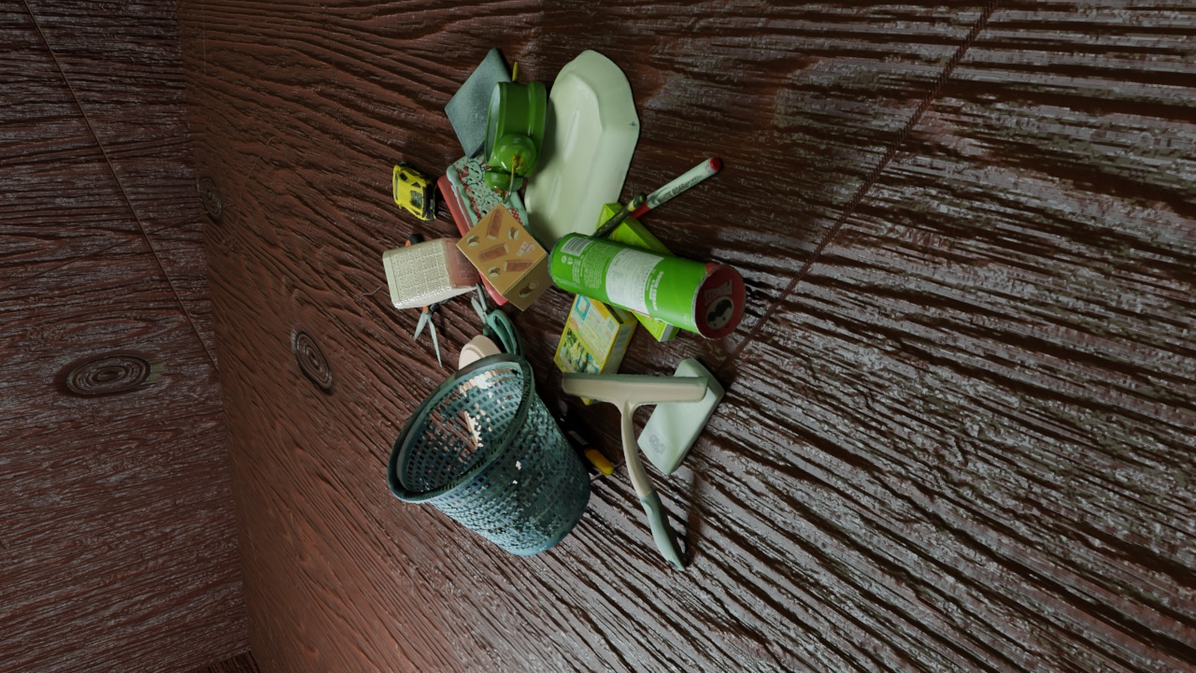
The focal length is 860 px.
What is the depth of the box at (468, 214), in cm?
119.3
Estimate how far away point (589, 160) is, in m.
1.012
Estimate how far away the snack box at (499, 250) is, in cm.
108.0
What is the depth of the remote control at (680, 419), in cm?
95.7
